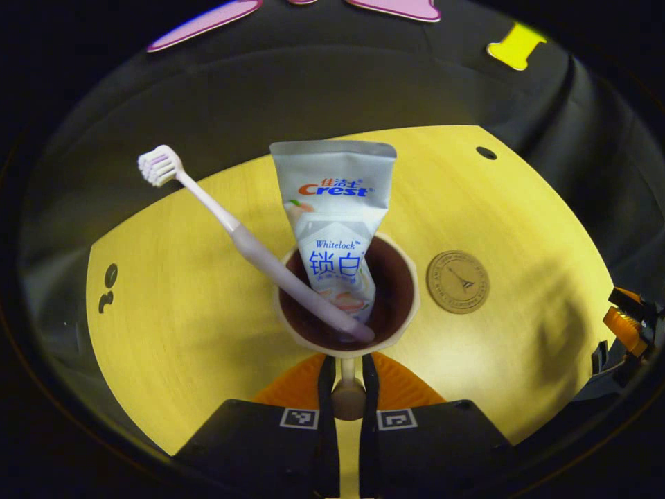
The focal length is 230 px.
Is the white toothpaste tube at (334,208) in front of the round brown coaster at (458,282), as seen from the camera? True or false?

true

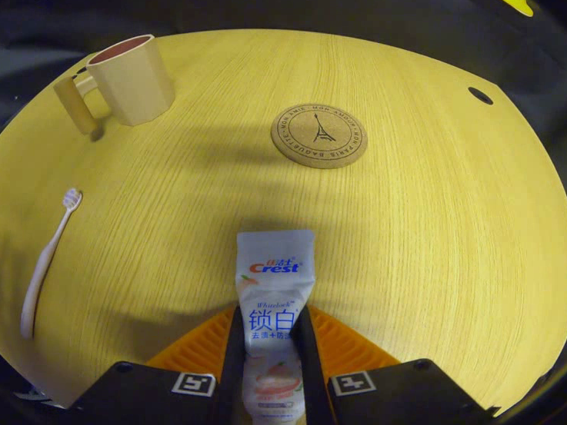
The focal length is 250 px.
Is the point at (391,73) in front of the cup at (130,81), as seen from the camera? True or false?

false

